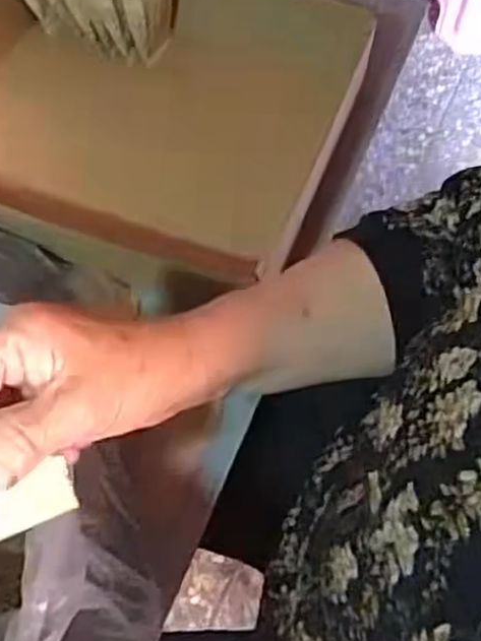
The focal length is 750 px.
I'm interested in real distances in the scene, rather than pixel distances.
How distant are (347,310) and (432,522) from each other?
0.420 ft

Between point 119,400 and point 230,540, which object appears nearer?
point 119,400

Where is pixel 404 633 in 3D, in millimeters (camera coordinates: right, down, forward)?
(60, 114, 284)

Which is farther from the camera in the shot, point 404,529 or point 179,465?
point 179,465

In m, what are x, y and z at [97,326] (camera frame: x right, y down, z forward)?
(-0.063, 0.002, 0.331)

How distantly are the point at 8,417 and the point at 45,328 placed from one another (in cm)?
3.9

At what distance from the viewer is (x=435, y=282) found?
15.39 inches

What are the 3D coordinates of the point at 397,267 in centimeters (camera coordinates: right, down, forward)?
(8.3, -2.8, 39.0)

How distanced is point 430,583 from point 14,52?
1.931ft

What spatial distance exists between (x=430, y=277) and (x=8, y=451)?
0.22 m

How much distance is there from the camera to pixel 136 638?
0.41m

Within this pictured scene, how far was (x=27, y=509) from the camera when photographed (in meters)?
0.33

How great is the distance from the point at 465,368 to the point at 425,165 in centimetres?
108.8

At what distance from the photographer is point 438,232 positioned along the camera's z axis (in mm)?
398

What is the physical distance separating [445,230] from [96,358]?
200mm

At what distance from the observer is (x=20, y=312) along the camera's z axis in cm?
33.1

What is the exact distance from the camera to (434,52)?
1442mm

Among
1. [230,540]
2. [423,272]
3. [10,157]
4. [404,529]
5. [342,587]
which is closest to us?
[404,529]

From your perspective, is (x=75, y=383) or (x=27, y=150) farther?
(x=27, y=150)

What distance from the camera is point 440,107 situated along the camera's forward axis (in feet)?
4.52

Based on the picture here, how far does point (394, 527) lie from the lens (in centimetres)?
30.4

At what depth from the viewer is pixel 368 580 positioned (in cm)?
32.1

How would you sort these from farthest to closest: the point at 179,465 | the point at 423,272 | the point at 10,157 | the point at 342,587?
the point at 10,157 > the point at 179,465 > the point at 423,272 > the point at 342,587
